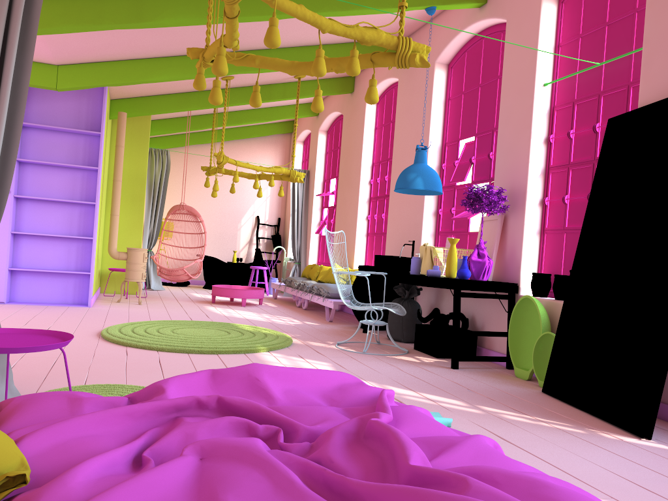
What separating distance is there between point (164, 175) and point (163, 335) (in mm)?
6504

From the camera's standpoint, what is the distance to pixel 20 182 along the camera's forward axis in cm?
764

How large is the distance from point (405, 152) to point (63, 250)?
15.9 ft

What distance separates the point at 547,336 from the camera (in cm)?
476

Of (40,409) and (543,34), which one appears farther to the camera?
(543,34)

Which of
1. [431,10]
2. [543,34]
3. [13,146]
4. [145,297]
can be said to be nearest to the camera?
[13,146]

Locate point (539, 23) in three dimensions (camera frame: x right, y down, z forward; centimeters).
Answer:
(195, -223, 551)

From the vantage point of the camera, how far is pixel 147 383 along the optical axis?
388 cm

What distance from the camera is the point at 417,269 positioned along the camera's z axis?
6421 mm

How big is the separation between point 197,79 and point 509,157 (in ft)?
10.3

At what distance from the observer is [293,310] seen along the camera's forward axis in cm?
934

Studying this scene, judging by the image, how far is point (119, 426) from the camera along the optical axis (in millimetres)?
1715

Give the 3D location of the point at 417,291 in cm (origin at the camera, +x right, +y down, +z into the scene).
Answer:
(98, 41, 678)

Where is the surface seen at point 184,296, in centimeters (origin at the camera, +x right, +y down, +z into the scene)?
(-268, 71, 1040)

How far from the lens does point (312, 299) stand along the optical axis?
352 inches

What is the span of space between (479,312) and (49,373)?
13.4 ft

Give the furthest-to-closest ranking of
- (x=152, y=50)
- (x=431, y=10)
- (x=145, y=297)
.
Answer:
(x=145, y=297), (x=152, y=50), (x=431, y=10)

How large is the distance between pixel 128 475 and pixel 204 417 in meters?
0.42

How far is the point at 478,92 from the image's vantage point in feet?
22.3

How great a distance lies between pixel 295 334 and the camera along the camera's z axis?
6644 mm

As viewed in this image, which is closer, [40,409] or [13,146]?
[40,409]

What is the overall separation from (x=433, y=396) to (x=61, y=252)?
19.2 feet

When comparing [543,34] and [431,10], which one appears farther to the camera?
[431,10]
